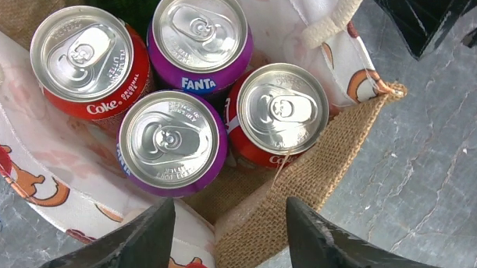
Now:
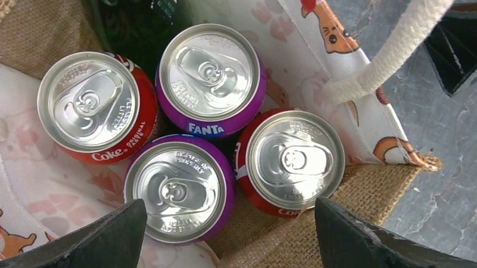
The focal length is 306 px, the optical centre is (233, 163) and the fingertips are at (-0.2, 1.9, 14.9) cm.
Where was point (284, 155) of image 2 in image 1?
[272, 104]
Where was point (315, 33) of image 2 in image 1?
out of view
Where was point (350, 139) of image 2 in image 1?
[327, 86]
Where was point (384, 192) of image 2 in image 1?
[359, 123]
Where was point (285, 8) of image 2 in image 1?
out of view
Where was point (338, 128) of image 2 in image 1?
[317, 77]
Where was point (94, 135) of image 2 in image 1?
[89, 87]
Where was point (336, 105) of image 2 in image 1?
[313, 51]
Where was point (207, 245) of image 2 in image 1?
[199, 214]
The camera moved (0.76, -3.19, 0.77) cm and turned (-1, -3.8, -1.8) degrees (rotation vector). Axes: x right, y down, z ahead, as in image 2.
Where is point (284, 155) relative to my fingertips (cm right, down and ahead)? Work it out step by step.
Same point in image 1: (272, 104)
Lens distortion: small
Corrected for the turn = (272, 104) rotated by (1, 3.8, 1.8) degrees = (295, 99)
Parallax in y = 99 - 155 = -56 px
Pixels from centre = 99 - 163 = -64 px
Depth = (focal length * move down - pixels from centre * move ahead) / parallax = (306 * (-3.19) - (-64) * 0.77) / (-56) = (-976.14 - (-49.28)) / (-56) = -926.86 / (-56) = 16.6 cm
Right of the camera = (x - centre x) * depth / focal length = (284 - 233) * 16.6 / 306 = 2.8 cm
Down from the camera = (y - centre y) * depth / focal length = (155 - 163) * 16.6 / 306 = -0.4 cm
From the fingertips = (right, down, depth) - fingertips = (2.8, -0.4, 16.6) - (-0.2, 1.9, 14.9) = (3.0, -2.3, 1.7) cm
Would closing now pinch that exact spot? no
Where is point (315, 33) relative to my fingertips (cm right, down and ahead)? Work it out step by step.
Same point in image 1: out of view, so can't triangulate
Depth ≈ 14.2 cm
Right of the camera = (x - centre x) * depth / focal length = (315 - 233) * 14.2 / 306 = 3.8 cm
Down from the camera = (y - centre y) * depth / focal length = (33 - 163) * 14.2 / 306 = -6.0 cm
From the fingertips = (right, down, depth) - fingertips = (3.8, -6.0, 14.2) - (-0.2, 1.9, 14.9) = (4.0, -7.9, -0.7) cm
Would closing now pinch that exact spot? no
